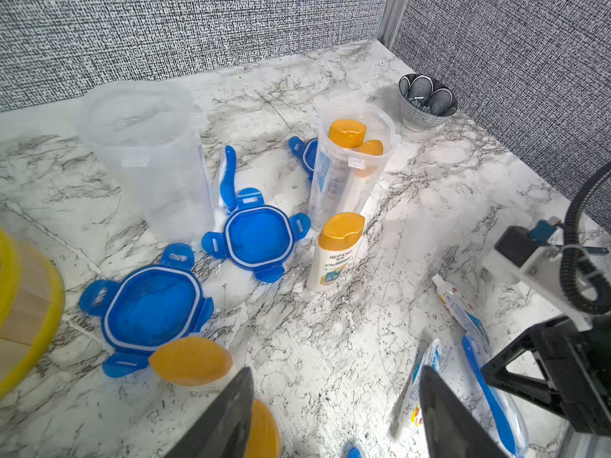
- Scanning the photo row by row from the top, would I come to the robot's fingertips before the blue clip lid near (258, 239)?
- No.
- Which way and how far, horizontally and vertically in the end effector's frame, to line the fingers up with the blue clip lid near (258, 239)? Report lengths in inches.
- 3.5 in to the left; 2.3 in down.
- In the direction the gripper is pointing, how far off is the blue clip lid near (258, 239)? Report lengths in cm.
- 21.3 cm.
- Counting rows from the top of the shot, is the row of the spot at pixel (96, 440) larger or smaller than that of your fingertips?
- Larger.
